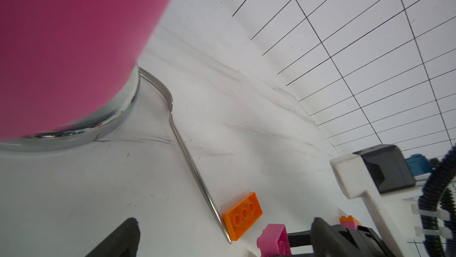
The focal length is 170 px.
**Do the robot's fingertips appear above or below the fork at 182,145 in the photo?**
The robot's fingertips appear below the fork at 182,145 in the photo.

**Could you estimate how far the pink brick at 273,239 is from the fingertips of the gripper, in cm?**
Roughly 9 centimeters.

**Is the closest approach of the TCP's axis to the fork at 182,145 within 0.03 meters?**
nope

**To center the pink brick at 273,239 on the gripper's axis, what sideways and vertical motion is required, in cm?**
The gripper should go 5 centimeters to the right and 7 centimeters down.

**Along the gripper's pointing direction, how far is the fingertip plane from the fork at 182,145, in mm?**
The fork at 182,145 is 113 millimeters ahead.

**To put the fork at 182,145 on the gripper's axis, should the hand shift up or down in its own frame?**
To aim directly at the fork at 182,145, the end effector must shift, in its own frame, down.

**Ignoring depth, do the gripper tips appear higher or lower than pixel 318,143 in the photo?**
The gripper tips are lower in the photo.

